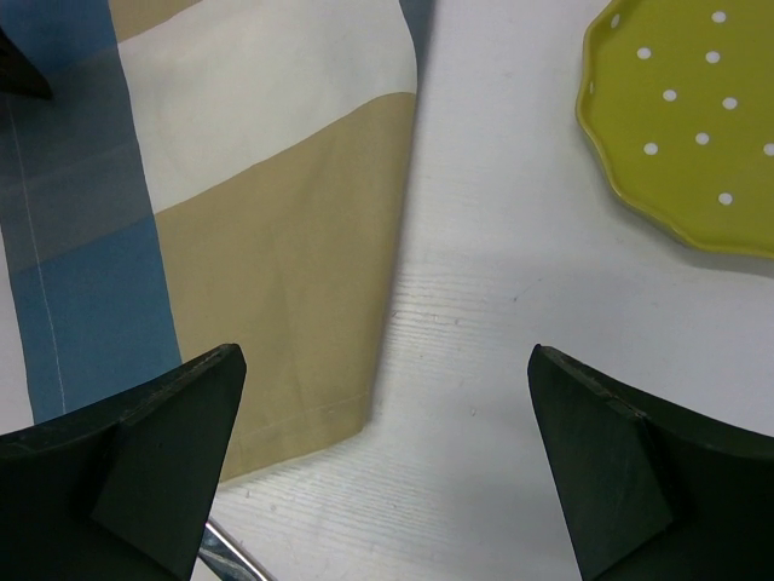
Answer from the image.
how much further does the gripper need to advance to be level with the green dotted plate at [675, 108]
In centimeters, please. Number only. 17.6
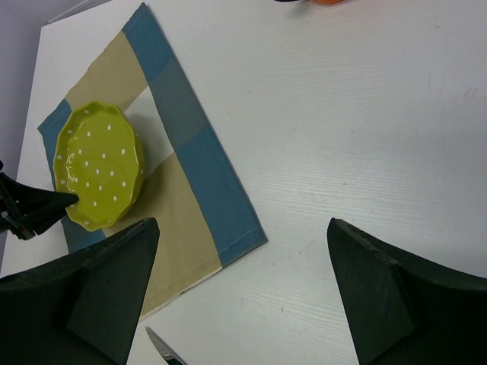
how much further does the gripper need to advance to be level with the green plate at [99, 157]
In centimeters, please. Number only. 24.9
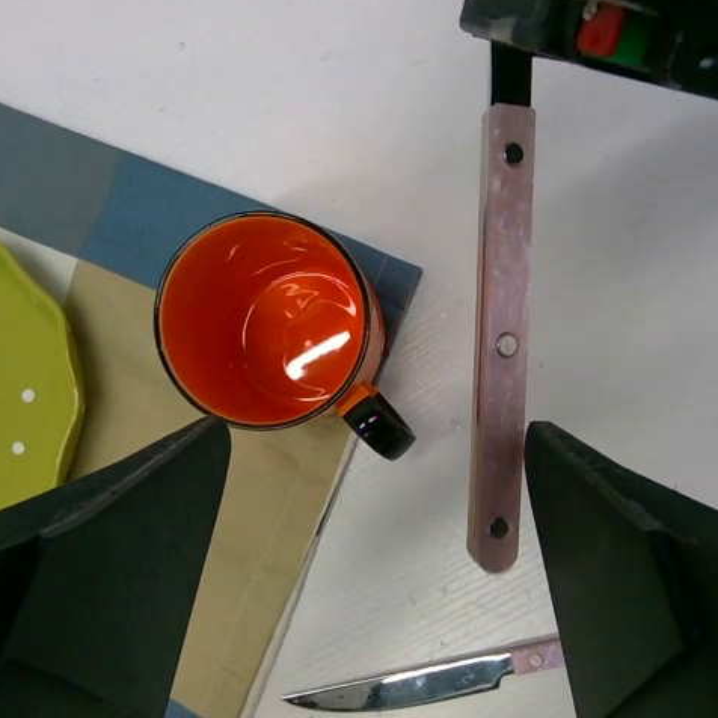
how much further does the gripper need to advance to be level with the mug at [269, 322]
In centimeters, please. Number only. 13.3
